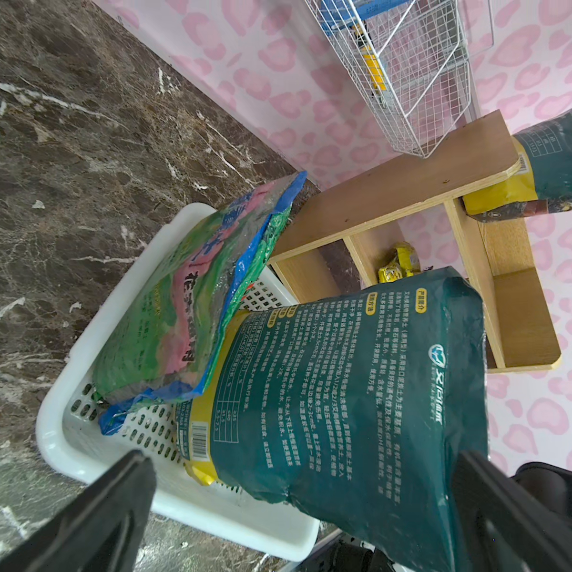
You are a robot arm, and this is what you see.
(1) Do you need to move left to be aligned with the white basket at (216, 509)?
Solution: yes
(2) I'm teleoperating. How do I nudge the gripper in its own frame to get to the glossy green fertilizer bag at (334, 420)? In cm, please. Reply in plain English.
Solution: Go 2.2 cm to the right, 9.4 cm down and 9.9 cm forward.
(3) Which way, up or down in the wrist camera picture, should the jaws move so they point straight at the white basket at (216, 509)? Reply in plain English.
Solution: Needs to go down.
